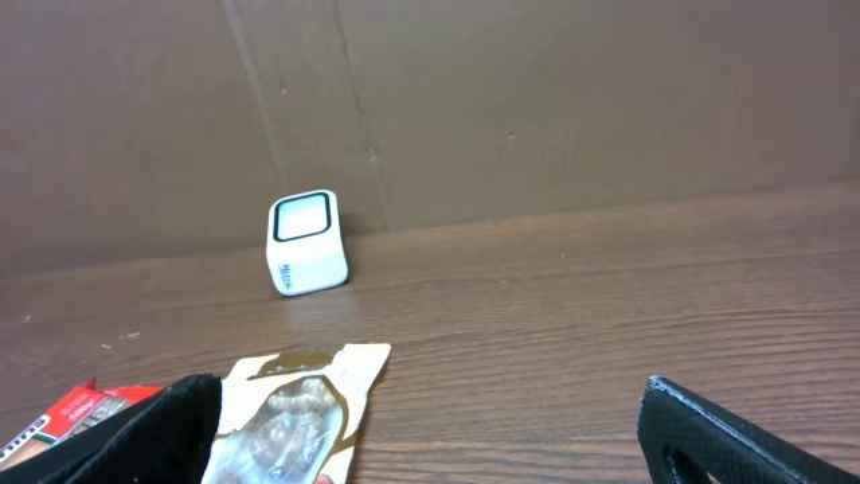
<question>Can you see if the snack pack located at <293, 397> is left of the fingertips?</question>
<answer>yes</answer>
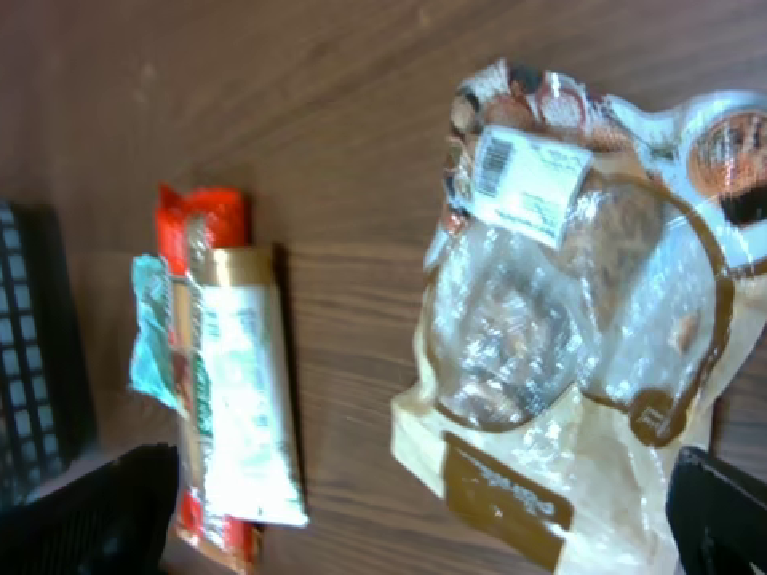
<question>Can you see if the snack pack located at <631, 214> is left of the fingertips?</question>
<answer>no</answer>
